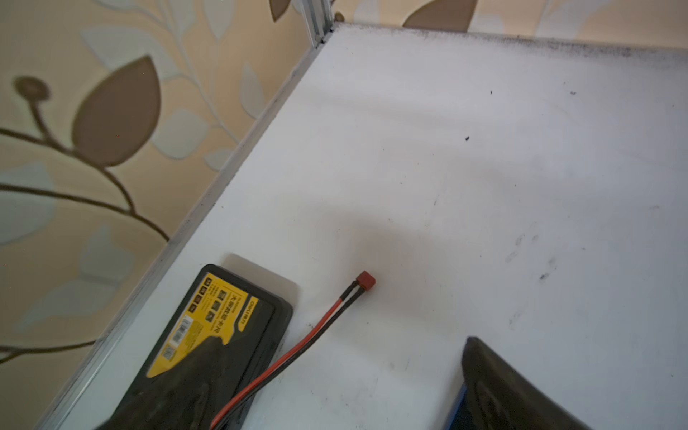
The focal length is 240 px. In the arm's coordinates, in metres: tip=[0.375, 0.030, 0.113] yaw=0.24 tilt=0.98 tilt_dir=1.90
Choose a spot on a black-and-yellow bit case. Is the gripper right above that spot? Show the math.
Black-and-yellow bit case: pixel (209, 327)
Where the gripper would land: (360, 354)
Error right in the image ~ -0.114 m
Error up in the image ~ 0.017 m
Image right, in the arm's axes = (cos(yaw), sin(yaw)) = (cos(0.24), sin(0.24)) = (0.971, 0.238)
Image up, in the arm's axes = (-sin(yaw), cos(yaw)) = (-0.238, 0.971)
Move = error right * image right + error up * image up = -0.114 * (0.971, 0.238) + 0.017 * (-0.238, 0.971) = (-0.115, -0.011) m
Goal = tip + move = (0.375, 0.030) + (-0.115, -0.011) = (0.260, 0.019) m
Distance to move = sqrt((-0.115)**2 + (-0.011)**2) = 0.116 m
Lined up (within 0.02 m)? 0.116 >= 0.02, so no
